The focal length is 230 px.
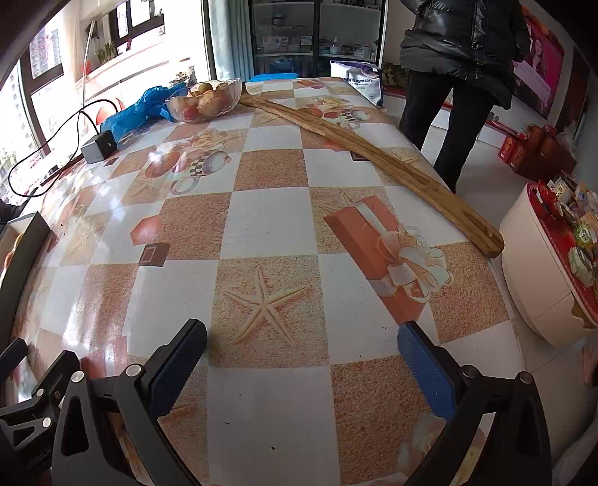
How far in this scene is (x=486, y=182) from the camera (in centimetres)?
115.2

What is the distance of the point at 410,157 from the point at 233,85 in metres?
0.254

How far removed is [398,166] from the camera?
17.9 cm

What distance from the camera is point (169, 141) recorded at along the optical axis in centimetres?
24.4

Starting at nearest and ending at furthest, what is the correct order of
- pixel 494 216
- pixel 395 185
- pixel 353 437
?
pixel 353 437 < pixel 395 185 < pixel 494 216

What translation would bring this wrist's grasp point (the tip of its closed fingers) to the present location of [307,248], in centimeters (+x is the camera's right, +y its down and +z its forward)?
(0.2, -4.1, 1.2)

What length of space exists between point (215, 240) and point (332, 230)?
0.255 feet

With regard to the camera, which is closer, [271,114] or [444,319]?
[444,319]

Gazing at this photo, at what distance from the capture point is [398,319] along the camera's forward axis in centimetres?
11.4

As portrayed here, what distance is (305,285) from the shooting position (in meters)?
0.127

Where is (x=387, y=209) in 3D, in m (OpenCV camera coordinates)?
(0.064, -0.034, 0.162)

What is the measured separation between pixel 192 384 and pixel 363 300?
0.101m

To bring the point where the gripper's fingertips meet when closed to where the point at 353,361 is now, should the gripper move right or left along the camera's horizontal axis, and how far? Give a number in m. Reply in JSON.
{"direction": "right", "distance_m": 0.024}

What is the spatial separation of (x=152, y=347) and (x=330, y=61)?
179.9 cm

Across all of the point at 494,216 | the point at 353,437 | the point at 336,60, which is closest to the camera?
the point at 353,437

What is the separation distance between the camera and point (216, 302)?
0.120m

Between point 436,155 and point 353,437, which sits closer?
point 353,437

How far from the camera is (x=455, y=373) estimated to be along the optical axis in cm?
6.1

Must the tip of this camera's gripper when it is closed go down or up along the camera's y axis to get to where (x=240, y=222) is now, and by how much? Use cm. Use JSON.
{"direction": "up", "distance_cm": 5.9}

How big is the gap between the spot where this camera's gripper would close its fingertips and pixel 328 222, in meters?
0.066

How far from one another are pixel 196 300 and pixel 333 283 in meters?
0.079

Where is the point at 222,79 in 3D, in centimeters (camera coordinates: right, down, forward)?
(-48.3, -107.5, 105.2)

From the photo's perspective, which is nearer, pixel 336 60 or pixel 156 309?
pixel 156 309

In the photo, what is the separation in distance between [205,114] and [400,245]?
30.2 centimetres

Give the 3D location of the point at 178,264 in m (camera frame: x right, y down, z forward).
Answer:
(-0.079, 0.006, 0.134)

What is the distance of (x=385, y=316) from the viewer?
0.116 metres

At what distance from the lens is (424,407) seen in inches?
3.34
